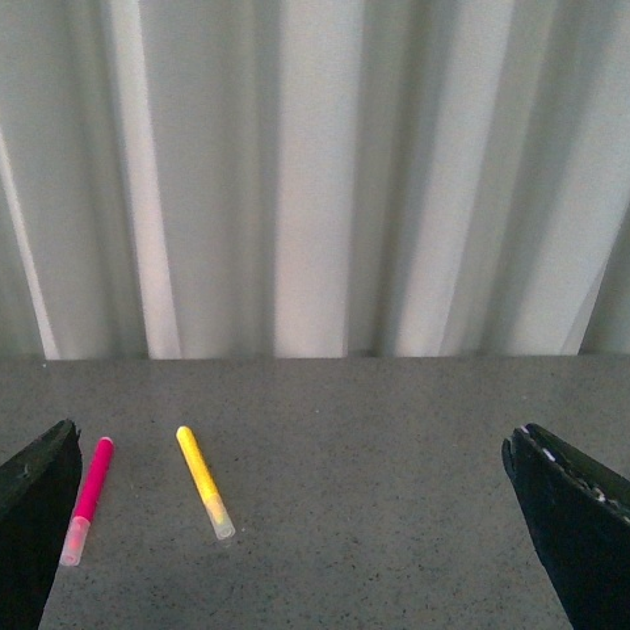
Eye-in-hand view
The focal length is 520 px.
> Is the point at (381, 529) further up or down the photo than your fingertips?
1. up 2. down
2. down
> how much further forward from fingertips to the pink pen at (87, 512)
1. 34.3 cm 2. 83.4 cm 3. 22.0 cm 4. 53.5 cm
3. 22.0 cm
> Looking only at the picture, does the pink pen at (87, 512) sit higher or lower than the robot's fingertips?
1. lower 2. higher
1. lower
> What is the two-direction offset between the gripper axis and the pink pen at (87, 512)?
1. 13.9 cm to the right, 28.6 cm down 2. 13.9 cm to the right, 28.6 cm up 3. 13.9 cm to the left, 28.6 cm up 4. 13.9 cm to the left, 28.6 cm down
4. 13.9 cm to the left, 28.6 cm down
